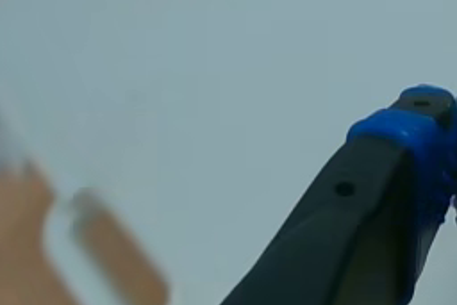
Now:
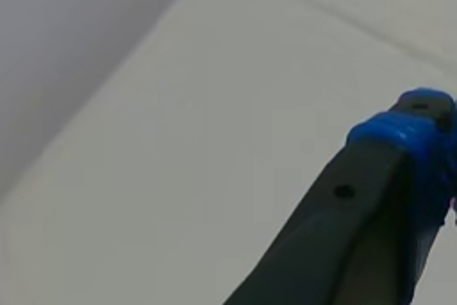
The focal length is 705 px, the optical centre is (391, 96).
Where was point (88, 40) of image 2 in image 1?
out of view
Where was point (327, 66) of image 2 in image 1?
out of view
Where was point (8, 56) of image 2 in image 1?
out of view
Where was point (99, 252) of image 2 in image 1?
[64, 53]
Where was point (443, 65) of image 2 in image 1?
out of view
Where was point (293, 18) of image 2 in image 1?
out of view
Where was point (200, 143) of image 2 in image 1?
out of view
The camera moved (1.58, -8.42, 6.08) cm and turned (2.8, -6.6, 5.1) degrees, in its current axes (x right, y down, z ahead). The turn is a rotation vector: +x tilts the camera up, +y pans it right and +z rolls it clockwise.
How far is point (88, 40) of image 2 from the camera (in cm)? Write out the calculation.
Match in image 1: out of view, so can't triangulate
Depth by eye ≈ 62.2 cm
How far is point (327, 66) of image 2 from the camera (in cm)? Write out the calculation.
Match in image 1: out of view, so can't triangulate
Depth by eye ≈ 42.9 cm
